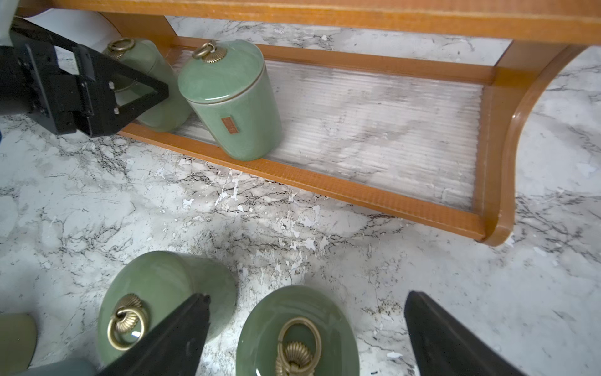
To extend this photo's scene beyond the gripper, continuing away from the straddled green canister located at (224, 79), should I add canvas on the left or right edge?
Right
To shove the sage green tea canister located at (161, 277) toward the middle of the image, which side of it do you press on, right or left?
Left
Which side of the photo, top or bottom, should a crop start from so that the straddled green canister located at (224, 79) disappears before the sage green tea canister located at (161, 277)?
Top
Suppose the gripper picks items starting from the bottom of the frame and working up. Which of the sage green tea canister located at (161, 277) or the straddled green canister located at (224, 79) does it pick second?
The straddled green canister
